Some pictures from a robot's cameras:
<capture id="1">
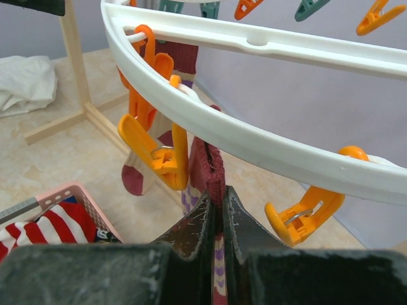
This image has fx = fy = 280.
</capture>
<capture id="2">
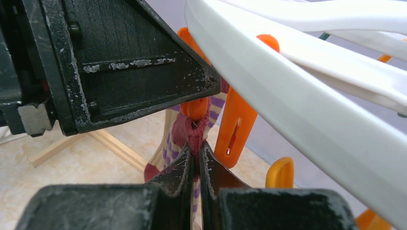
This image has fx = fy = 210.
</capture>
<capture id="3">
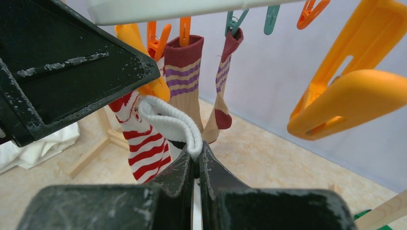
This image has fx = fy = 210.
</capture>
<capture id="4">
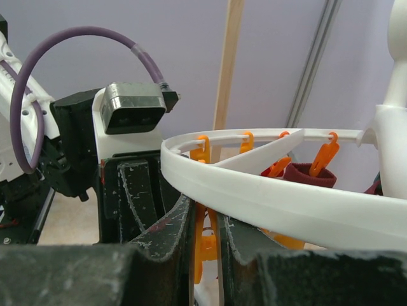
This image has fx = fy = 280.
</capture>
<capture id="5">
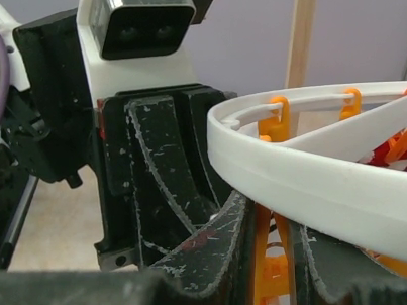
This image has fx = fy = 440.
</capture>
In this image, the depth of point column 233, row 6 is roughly 31.9 inches.
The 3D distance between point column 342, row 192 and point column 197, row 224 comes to 5.0 inches.
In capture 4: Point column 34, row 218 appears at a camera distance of 25.7 inches.
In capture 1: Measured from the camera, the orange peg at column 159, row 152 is 5.9 inches away.
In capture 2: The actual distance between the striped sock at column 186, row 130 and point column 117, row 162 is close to 17.1 inches.
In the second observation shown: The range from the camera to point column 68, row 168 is 18.3 inches.
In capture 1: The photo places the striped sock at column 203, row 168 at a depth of 5.2 inches.
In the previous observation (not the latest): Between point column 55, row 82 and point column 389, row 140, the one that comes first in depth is point column 389, row 140.
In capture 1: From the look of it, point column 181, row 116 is 4.5 inches from the camera.
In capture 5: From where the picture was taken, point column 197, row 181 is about 8.7 inches away.
